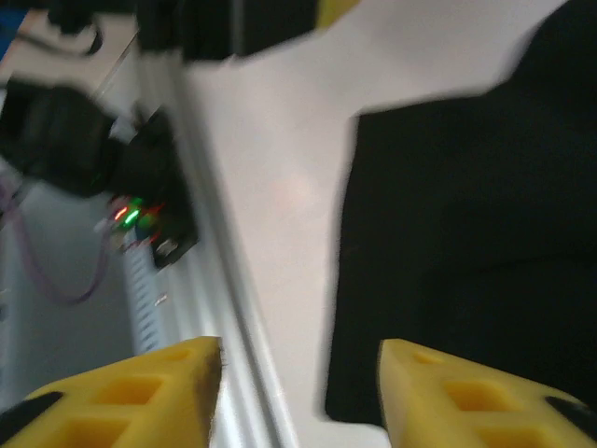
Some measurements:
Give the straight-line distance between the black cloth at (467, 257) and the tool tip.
0.125 m
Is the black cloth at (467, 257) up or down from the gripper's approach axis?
down
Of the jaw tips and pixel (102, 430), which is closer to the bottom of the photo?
pixel (102, 430)
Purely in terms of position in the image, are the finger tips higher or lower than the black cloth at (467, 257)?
lower
